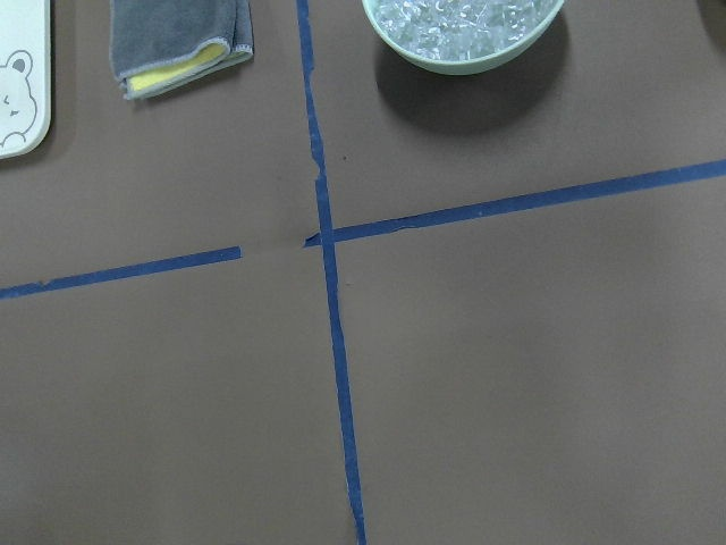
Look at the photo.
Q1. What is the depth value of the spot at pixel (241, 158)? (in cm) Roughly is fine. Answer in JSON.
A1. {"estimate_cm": 42}

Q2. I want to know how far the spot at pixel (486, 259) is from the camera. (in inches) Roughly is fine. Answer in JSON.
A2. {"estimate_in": 14}

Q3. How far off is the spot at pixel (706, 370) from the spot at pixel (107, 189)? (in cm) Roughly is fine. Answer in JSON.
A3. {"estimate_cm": 47}

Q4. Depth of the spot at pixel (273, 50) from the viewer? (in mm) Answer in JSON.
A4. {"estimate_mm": 418}

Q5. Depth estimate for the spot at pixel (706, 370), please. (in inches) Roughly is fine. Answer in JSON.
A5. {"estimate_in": 13}

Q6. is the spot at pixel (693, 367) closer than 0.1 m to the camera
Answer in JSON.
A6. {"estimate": false}

